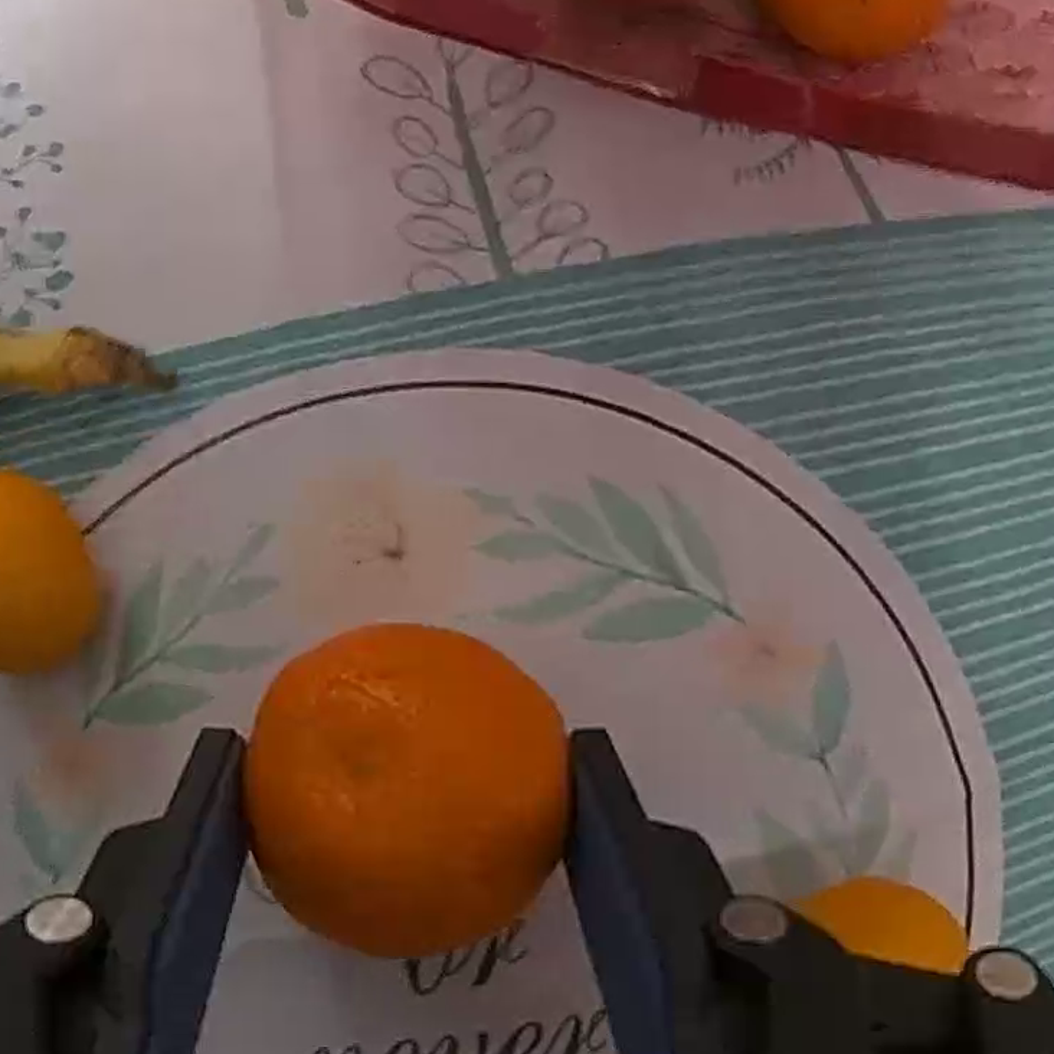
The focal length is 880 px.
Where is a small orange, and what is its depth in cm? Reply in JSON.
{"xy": [402, 755], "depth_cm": 10.1}
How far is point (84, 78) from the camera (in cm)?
19.3
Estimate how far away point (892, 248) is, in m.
0.15
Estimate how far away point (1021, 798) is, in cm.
12.4
